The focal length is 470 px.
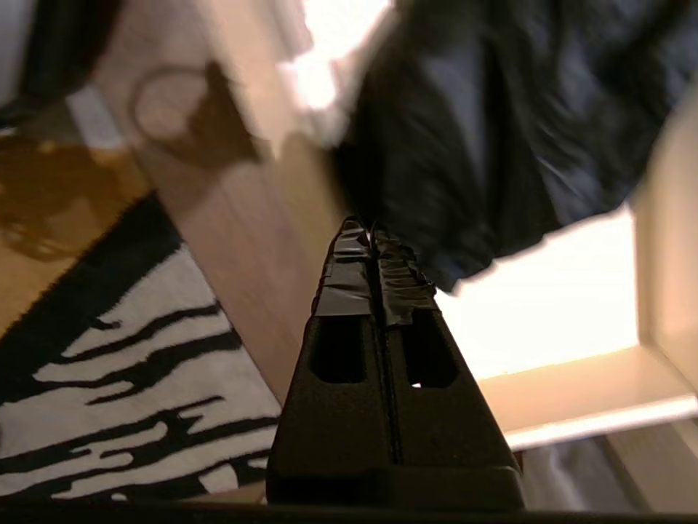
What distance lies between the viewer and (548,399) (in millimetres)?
368

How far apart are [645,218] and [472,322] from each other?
0.447ft

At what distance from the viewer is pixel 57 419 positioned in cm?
80.4

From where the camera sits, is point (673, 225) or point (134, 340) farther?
point (134, 340)

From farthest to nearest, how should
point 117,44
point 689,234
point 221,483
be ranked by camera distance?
point 221,483 → point 117,44 → point 689,234

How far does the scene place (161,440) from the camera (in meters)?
0.830

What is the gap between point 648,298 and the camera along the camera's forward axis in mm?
345

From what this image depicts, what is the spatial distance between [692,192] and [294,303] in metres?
0.528

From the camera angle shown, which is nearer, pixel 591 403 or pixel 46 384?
pixel 591 403

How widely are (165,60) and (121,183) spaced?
17.0 cm

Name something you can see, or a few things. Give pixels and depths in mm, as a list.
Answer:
- striped rug [97,378]: 759 mm

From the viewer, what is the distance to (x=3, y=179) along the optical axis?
595mm

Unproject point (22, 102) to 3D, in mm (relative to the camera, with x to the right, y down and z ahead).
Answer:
(-253, -124, 351)

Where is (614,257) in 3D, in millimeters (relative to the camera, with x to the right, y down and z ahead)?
(190, -3, 348)

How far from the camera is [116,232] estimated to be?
2.085 feet

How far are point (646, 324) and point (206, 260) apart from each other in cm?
52.5

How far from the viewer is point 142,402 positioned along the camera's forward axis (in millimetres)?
785

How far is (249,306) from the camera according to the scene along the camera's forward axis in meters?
0.705
